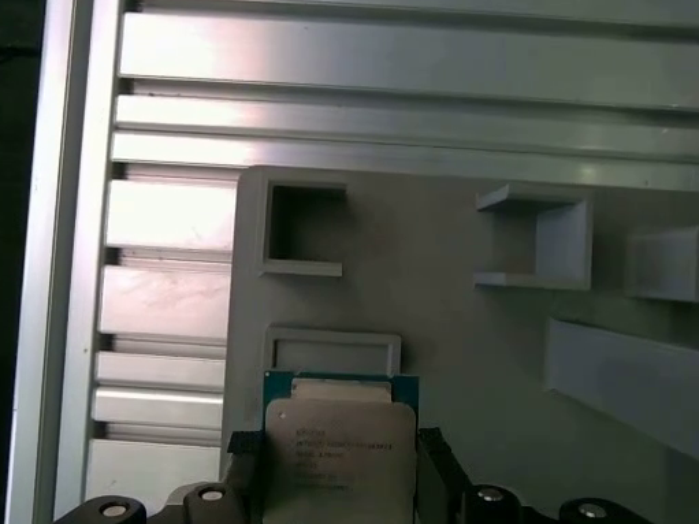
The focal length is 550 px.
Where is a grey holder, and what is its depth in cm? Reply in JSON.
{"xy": [557, 214], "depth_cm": 22.1}
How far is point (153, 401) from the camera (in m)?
0.248
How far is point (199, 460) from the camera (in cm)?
24.6
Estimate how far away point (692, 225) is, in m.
0.243
